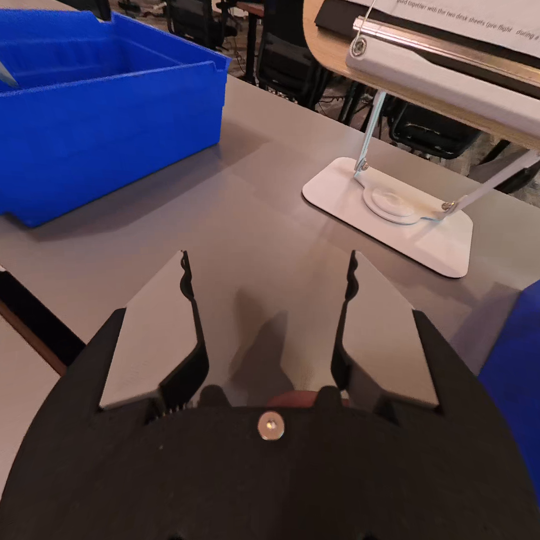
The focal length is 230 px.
Q: If I'm looking through this camera, how far away is the spot at <101, 412>? I need it in centimeters. Roughly is fine.
A: 6cm or so.
Q: Given the spot at <445, 264> and the spot at <365, 369>, return the one farther from the camera.
A: The spot at <445, 264> sits farther back.
Q: What is the direct line distance between the spot at <23, 243> and the spot at <293, 59>? I need it in centimeters. Roughly is fine.
A: approx 210cm
Q: Tell me the distance from the camera to the spot at <310, 329>. I need it in centimeters. Roughly is fine.
A: Estimated at 20cm.
Q: How far apart are the spot at <101, 412> and the spot at <365, 369> in real space, point to point? I need it in centimeters. Roughly is fine.
A: Straight line: 7cm.
Q: 30cm: is the spot at <23, 243> farther than that from the camera?
A: No
Q: From the camera's point of view, is the spot at <169, 86> more than 34cm away?
A: No
